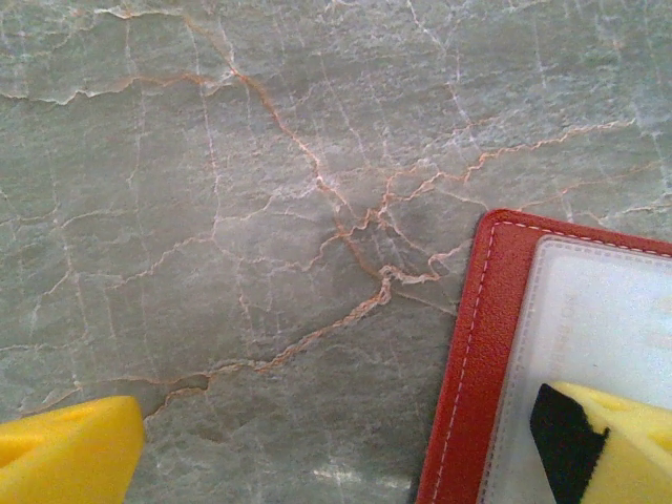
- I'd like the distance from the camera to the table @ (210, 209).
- I'd say 0.107 metres.
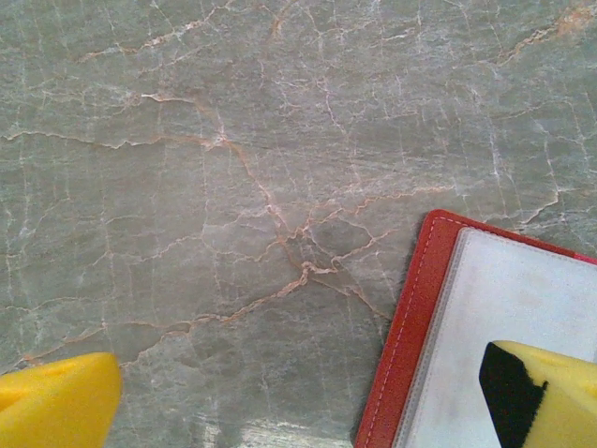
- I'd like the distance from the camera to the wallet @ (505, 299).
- I'd say 0.140 metres.
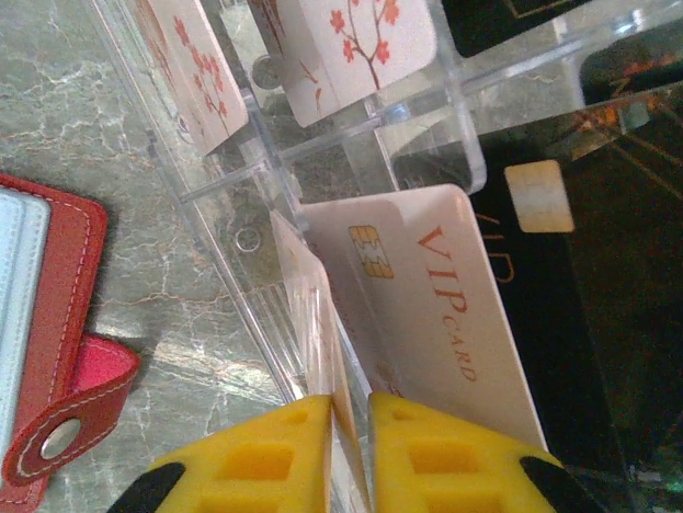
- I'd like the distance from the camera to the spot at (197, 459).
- I'd say 0.066 metres.
